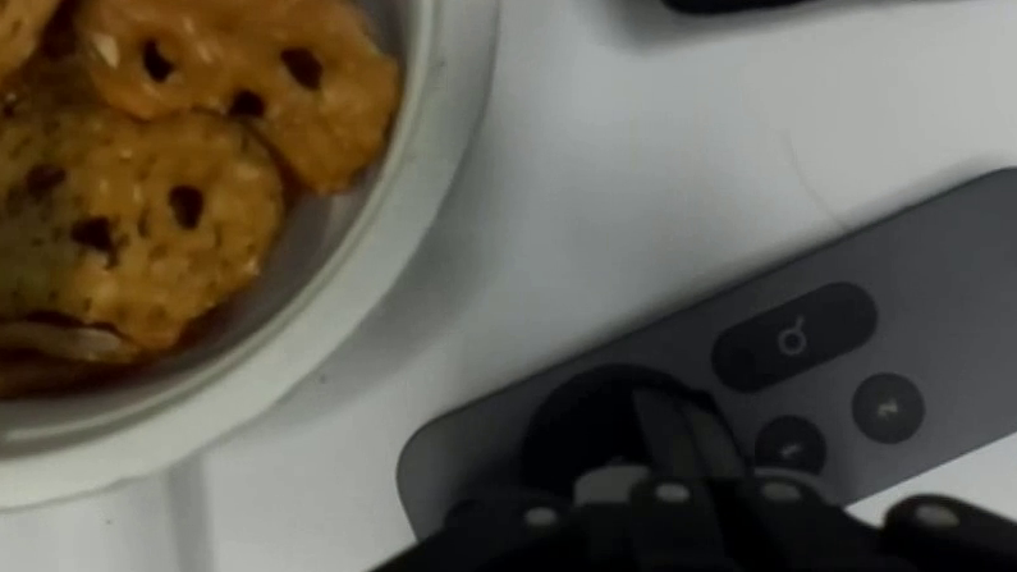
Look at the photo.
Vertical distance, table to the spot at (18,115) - 0.9 inches
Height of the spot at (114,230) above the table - 1.2 inches
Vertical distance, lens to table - 7.3 inches
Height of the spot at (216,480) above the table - 0.0 inches
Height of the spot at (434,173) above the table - 2.2 inches
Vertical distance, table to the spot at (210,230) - 1.2 inches
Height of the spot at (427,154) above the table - 2.2 inches
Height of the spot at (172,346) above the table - 1.2 inches
